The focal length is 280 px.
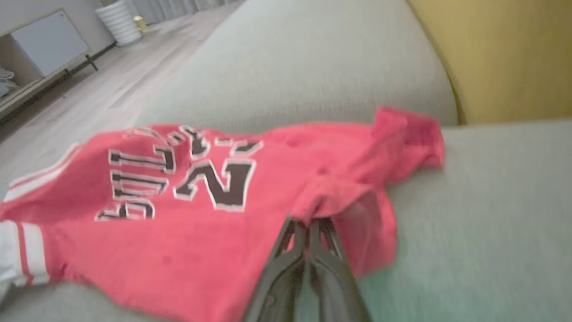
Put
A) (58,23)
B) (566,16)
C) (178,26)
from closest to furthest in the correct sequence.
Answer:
1. (566,16)
2. (58,23)
3. (178,26)

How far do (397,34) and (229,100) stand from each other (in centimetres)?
31.2

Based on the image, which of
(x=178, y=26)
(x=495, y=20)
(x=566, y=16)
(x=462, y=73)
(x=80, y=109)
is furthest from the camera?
(x=178, y=26)

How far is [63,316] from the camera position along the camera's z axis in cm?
17.9

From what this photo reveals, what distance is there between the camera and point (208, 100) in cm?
47.9

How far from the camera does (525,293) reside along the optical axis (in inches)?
4.58

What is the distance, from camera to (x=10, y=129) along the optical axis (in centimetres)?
196.5

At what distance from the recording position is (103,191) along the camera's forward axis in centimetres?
25.5

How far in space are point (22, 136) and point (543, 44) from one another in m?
2.404

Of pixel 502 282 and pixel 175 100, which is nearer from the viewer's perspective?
pixel 502 282

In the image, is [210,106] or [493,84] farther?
[210,106]

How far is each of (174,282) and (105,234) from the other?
8.1 centimetres

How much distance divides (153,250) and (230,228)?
0.052m

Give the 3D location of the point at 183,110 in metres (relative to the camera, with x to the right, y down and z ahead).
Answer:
(-0.171, -0.083, 0.487)

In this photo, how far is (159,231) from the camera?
0.189 metres

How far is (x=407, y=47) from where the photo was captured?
0.451 m

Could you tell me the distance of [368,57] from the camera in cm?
43.9

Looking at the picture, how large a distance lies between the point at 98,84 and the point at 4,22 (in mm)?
873

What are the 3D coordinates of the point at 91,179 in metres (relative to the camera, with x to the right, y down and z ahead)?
(-0.173, 0.016, 0.254)

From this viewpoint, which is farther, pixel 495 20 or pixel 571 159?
pixel 495 20

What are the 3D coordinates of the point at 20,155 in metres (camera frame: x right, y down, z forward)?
(-1.433, -0.027, 1.541)

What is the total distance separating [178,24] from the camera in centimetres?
324.6

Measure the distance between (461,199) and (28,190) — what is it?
349 mm
